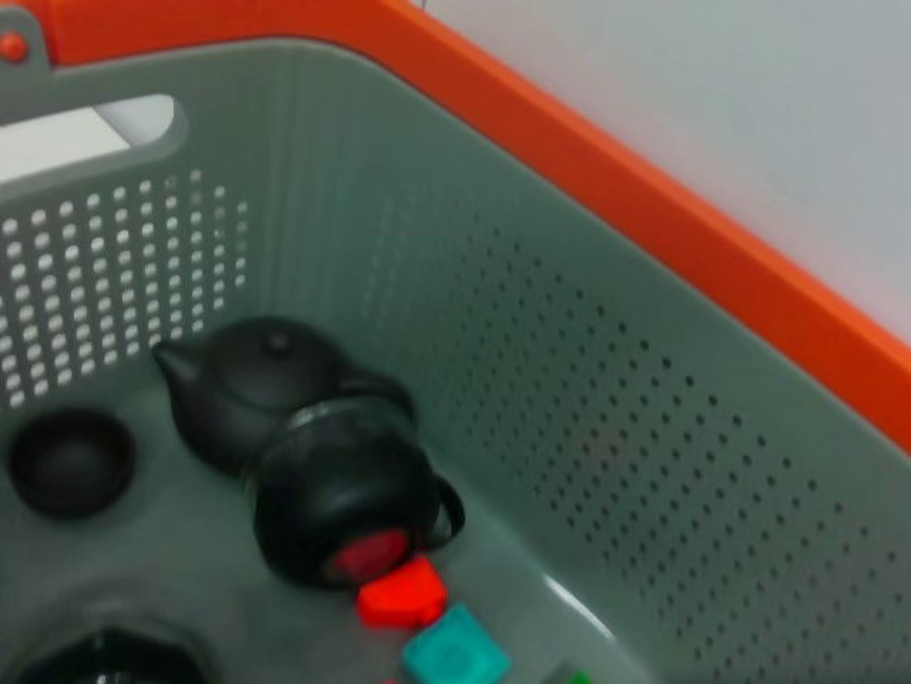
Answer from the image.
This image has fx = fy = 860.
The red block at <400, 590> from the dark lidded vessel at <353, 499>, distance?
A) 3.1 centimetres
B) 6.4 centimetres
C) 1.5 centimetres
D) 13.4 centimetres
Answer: B
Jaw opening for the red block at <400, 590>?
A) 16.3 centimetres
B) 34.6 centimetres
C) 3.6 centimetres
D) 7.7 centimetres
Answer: C
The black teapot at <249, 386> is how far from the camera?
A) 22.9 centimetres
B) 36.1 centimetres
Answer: B
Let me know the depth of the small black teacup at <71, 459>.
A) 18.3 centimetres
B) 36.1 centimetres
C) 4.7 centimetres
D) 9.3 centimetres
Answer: B
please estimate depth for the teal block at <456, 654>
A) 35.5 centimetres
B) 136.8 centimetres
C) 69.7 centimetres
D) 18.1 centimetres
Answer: A
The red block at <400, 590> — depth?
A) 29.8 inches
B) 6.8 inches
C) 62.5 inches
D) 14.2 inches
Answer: D
